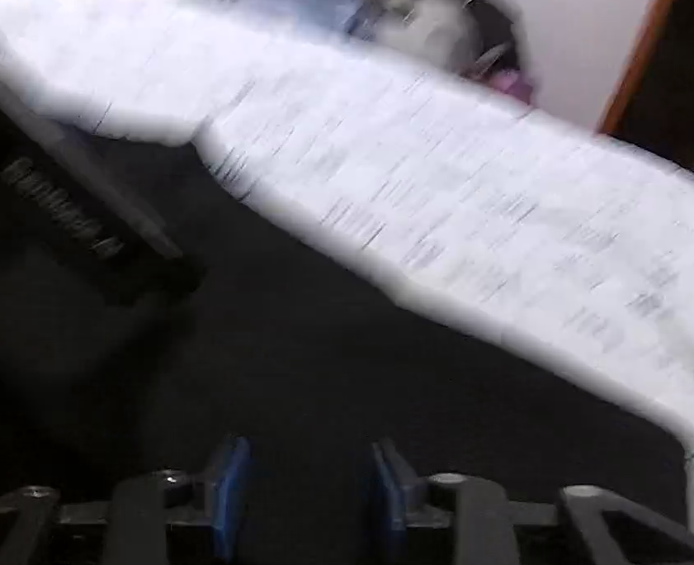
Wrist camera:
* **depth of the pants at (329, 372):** 7.0 in.
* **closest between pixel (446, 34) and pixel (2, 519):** Pixel (2, 519).
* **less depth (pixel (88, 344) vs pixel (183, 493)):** Pixel (183, 493).
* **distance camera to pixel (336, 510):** 5.5 in.
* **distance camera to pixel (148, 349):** 6.4 in.
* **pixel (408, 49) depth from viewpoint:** 86.5 in.
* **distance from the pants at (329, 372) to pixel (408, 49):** 87.6 in.
